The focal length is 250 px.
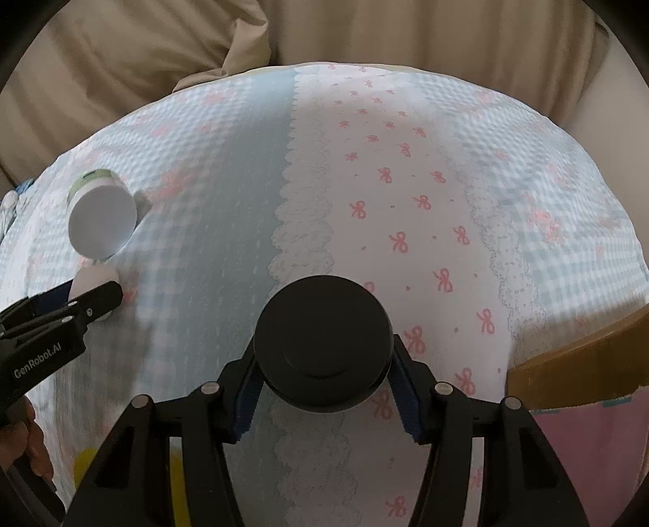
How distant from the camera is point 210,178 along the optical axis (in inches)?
7.33

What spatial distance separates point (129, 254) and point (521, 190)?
1.157 feet

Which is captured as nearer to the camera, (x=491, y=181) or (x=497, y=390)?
(x=497, y=390)

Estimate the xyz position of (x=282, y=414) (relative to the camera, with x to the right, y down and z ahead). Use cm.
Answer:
(-2.1, 6.8, 10.9)

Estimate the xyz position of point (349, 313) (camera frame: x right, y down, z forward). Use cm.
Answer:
(0.9, 1.3, 9.0)

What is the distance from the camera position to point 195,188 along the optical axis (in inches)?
7.18

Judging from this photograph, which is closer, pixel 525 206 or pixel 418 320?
pixel 418 320

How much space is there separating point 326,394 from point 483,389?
0.10 metres

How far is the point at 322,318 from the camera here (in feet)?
0.29

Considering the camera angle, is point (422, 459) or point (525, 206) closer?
point (422, 459)

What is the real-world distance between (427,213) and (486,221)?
5.0 centimetres

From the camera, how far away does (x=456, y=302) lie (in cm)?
13.0

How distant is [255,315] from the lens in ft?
0.44

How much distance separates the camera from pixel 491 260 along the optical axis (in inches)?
5.53

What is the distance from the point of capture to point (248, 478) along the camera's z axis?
0.09 m

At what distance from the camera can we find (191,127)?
23.8cm

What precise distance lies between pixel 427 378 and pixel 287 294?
6.1cm

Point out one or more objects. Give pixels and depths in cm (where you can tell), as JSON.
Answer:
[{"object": "black-capped bottle", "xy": [323, 353], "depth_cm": 8.4}, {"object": "green jar", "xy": [102, 215]}, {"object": "case", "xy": [91, 280]}, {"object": "brown cardboard box", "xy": [580, 373]}]
